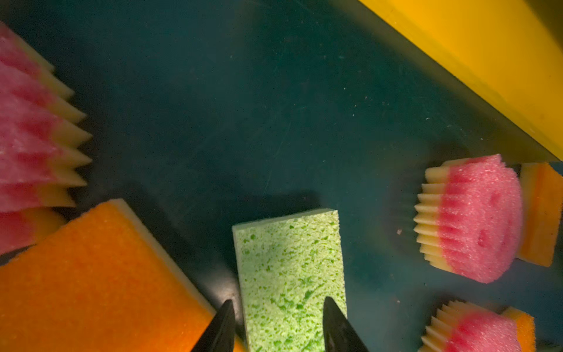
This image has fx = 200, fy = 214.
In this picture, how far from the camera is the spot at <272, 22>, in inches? 5.1 in
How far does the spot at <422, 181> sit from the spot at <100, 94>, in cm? 25.0 cm
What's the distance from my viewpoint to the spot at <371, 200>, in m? 0.169 m
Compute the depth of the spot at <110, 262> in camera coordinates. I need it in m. 0.088 m
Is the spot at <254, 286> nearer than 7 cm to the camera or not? nope
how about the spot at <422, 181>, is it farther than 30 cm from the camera nope
